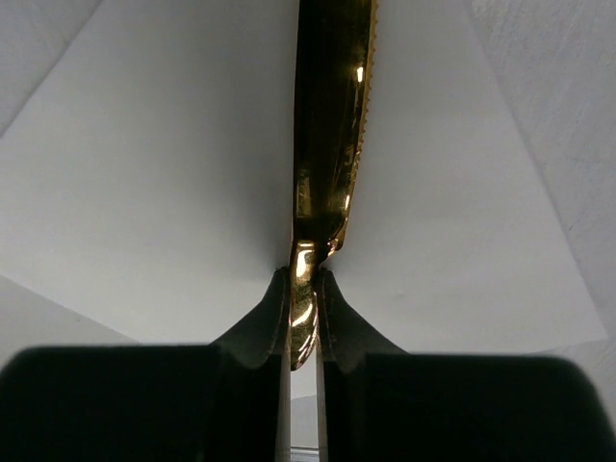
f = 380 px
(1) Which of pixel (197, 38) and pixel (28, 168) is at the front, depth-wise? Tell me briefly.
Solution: Pixel (197, 38), I think.
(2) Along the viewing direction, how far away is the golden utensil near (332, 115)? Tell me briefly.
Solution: Maybe 3.9 inches.
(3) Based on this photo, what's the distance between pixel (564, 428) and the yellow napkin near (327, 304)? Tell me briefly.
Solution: I'd need a view that shows the yellow napkin, and this one doesn't.
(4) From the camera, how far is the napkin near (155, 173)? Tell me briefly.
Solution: The depth is 4.8 inches.
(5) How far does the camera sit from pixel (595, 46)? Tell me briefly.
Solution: I'd say 3.4 inches.
